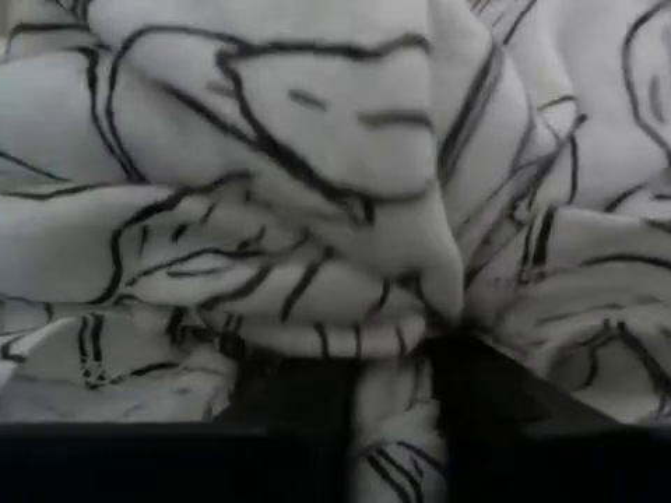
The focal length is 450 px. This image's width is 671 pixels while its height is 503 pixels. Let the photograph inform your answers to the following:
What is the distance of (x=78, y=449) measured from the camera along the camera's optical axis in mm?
35

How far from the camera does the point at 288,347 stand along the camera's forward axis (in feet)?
0.280

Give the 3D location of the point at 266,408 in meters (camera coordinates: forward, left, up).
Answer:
(0.062, 0.009, -0.021)

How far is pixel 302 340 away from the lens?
85mm

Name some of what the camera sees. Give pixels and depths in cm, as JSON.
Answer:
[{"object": "patterned garment", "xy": [427, 315], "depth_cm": 9.0}]

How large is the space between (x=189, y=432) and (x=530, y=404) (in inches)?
1.88

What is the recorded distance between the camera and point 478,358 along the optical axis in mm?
79

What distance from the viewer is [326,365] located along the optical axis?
0.078 m

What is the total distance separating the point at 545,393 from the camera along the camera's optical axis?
66 millimetres

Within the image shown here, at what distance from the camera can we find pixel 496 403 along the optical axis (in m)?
0.065

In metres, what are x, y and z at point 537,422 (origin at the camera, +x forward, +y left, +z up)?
(0.057, -0.026, -0.022)

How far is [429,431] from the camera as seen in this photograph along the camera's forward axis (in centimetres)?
8.3
